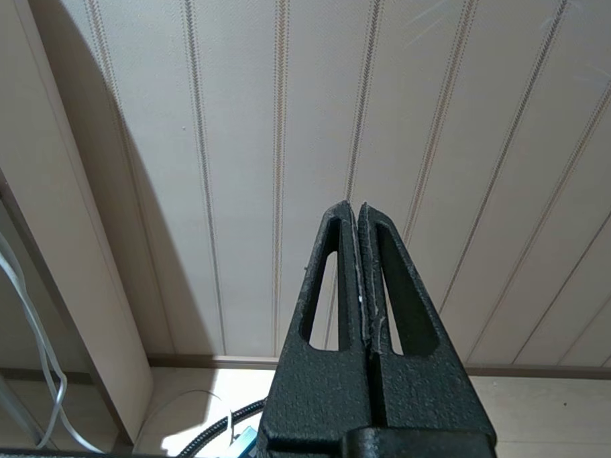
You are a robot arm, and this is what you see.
Which would the camera see as farther away: point (167, 247) or point (290, 196)? Answer in a sentence.
=> Point (167, 247) is more distant.
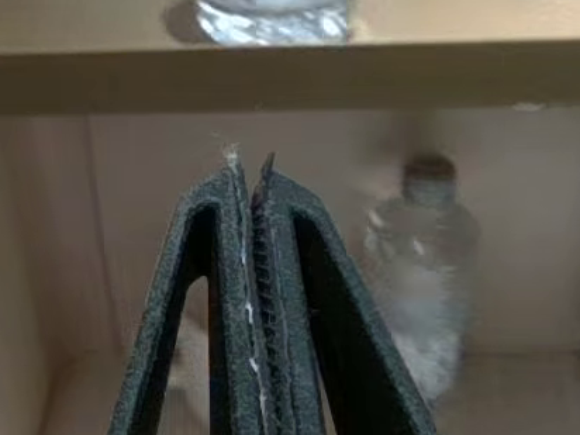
Which would the camera see as farther away: point (377, 234) or point (242, 57)? Answer in a sentence.
=> Point (377, 234) is more distant.
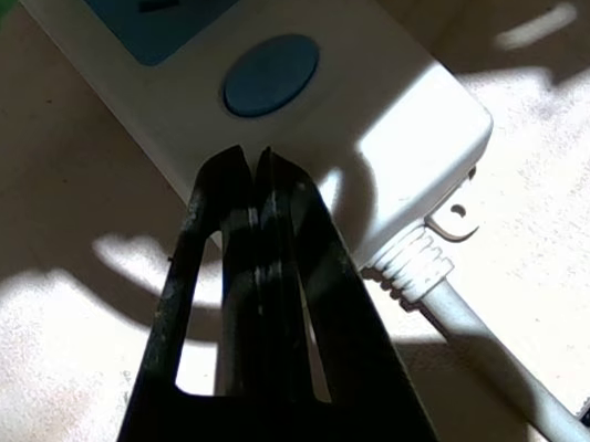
Which would the camera see as farther away: point (528, 153) or point (291, 162)? Answer in a sentence.
=> Point (528, 153) is more distant.
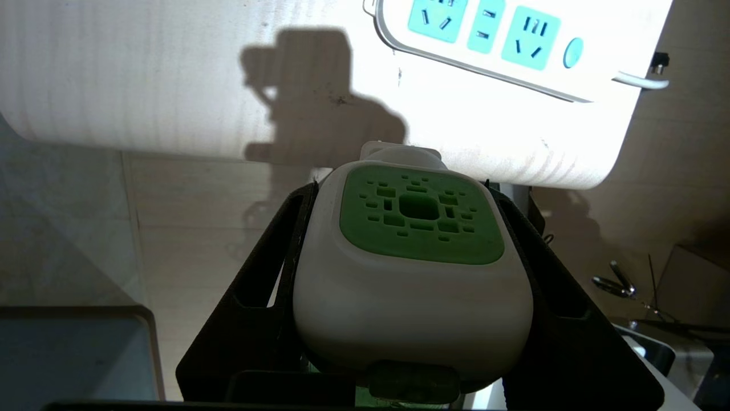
Which would the camera see as farther away: point (567, 333) or point (371, 48)? Answer in a sentence.
=> Point (371, 48) is more distant.
